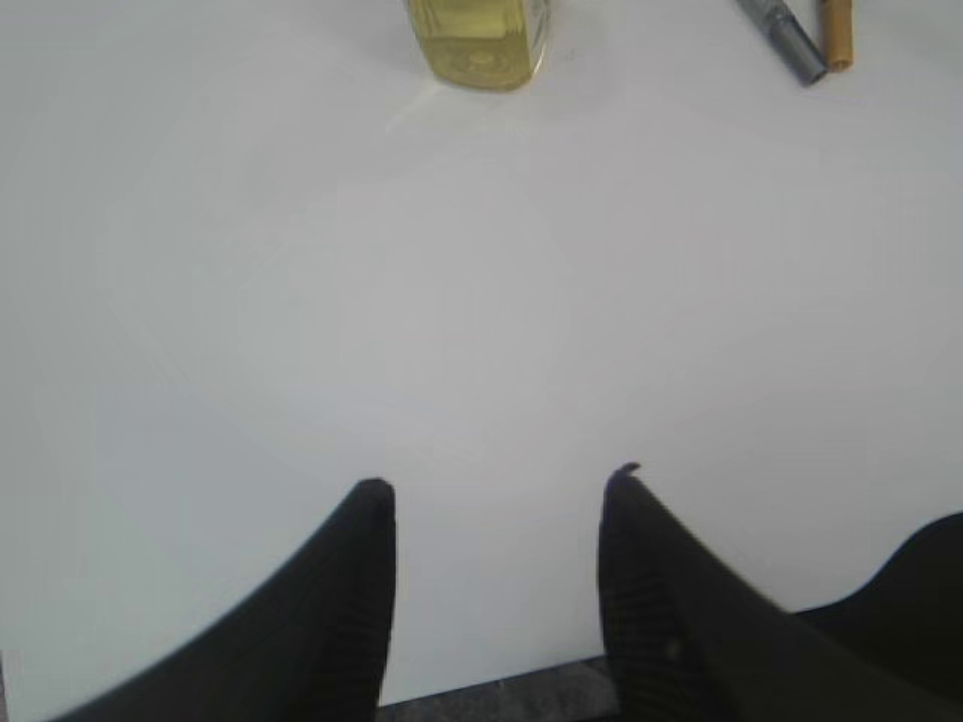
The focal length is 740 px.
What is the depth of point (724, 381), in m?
0.350
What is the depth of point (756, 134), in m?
0.368
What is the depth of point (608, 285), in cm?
36.4
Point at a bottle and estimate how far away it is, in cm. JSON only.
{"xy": [479, 36], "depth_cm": 35.1}
